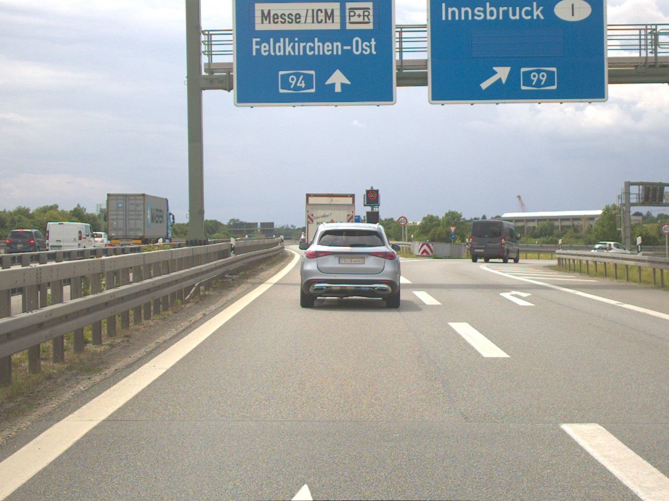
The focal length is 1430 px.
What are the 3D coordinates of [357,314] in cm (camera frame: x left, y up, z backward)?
(-41, -113, -2535)

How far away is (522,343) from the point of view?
1898 cm

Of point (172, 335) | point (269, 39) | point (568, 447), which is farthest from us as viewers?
point (269, 39)

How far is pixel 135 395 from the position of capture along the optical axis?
12.9 metres

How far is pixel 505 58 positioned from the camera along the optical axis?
42.0m

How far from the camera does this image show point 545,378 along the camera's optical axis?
47.7 ft

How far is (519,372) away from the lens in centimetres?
1509

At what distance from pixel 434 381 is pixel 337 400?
6.49 ft

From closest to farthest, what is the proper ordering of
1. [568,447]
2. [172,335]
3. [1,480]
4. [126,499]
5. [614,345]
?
[126,499] → [1,480] → [568,447] → [614,345] → [172,335]

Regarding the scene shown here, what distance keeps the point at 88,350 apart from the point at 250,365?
2862 millimetres

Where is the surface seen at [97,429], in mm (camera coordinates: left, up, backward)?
(1746, -1307, -10567)

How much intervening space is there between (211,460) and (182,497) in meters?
1.28

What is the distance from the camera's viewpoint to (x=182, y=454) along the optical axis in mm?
9597

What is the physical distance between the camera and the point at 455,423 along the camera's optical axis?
11.1m

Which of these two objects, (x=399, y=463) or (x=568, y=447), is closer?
(x=399, y=463)

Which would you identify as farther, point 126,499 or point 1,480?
point 1,480

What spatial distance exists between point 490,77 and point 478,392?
2973 centimetres

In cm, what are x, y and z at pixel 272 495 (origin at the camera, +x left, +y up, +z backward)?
(34, -136, -799)

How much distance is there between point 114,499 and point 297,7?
35153 mm

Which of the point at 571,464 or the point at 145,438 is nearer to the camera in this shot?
the point at 571,464

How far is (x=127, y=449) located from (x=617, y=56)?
3456 cm

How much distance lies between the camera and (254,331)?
20.9 meters

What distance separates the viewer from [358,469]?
884 cm
